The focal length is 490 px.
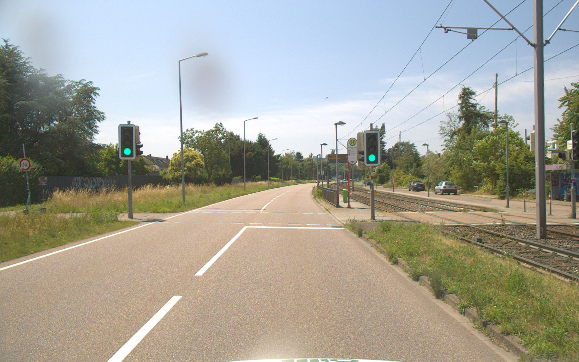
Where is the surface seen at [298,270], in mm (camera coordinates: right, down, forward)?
(73, 1523, 8415)

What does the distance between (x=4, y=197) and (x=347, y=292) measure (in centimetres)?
3107

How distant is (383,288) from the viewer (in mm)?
6994

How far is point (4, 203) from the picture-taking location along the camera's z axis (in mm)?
31055

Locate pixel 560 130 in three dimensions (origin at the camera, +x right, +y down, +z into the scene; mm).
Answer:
(18112, -3092, 33105)

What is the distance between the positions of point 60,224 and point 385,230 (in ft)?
30.7

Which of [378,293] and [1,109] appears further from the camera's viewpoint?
[1,109]

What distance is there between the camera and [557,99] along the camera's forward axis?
32.2 metres

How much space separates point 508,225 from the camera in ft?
54.4

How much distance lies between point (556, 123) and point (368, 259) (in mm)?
29930

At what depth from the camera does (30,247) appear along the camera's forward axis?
1078cm

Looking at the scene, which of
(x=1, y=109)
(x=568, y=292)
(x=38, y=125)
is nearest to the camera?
(x=568, y=292)

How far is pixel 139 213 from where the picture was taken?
22651mm

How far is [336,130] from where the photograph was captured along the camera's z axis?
88.9 feet

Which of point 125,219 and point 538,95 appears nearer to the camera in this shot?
point 538,95

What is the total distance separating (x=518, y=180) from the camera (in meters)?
40.0

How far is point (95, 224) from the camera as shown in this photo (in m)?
15.8

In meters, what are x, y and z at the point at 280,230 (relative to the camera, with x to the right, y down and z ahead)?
(-0.44, 1.55, 15.16)

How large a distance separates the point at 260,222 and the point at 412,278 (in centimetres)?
1093

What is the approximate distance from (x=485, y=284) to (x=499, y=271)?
3.07 feet

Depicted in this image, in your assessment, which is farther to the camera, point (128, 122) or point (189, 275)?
point (128, 122)

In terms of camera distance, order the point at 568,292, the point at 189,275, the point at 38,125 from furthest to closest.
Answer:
the point at 38,125 > the point at 189,275 > the point at 568,292

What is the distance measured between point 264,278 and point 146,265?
2355mm
